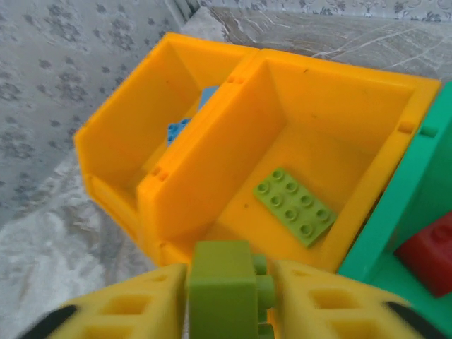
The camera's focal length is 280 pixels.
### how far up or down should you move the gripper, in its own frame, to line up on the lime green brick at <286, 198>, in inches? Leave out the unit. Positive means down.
+1.6

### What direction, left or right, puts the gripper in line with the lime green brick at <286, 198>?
right

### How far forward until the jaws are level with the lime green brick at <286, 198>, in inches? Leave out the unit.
4.5

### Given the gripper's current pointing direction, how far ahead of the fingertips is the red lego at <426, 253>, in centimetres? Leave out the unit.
5.1

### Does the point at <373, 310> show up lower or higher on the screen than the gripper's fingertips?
lower

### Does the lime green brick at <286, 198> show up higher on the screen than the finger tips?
yes

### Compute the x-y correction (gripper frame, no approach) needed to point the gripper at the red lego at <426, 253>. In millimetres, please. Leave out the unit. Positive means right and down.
[+114, +39]

